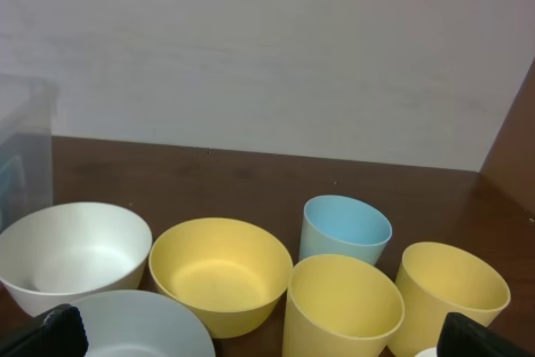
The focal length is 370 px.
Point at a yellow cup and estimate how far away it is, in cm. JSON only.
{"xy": [344, 312], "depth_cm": 28.4}
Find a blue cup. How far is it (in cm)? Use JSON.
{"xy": [346, 228], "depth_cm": 35.3}
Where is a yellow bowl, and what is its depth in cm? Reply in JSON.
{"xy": [220, 261], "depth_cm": 36.6}
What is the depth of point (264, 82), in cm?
55.8
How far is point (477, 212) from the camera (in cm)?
55.0
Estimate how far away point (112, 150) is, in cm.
55.3
